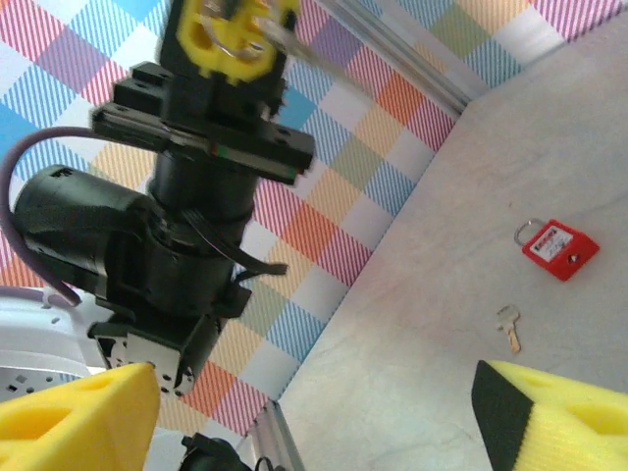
[request] In the camera's view, which way, left or right, should the red padlock be pushed to move it away from the gripper?
[reply] Right
[request] To extend this photo's scene beyond the gripper, continuing away from the red padlock, should I add canvas on the right or left edge?
[reply] Left
[request] Pushed sideways the short way to the frame's border, which border does the small tan key at (508, 314) hit, left or right?
[reply] Right
